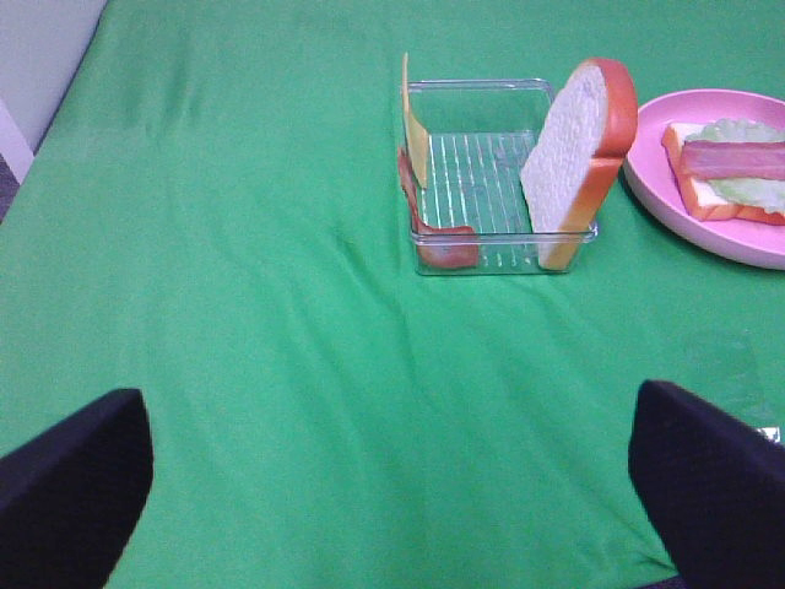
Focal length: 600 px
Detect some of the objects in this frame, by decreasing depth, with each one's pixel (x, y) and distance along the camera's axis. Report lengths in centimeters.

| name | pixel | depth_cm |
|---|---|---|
| pink plate | [648, 172] | 52.6 |
| bacon slice | [698, 158] | 50.4 |
| clear plastic object | [470, 216] | 49.7 |
| green lettuce leaf | [769, 195] | 48.1 |
| bread slice | [700, 201] | 48.0 |
| bacon slice | [455, 249] | 44.0 |
| bread slice | [589, 129] | 39.7 |

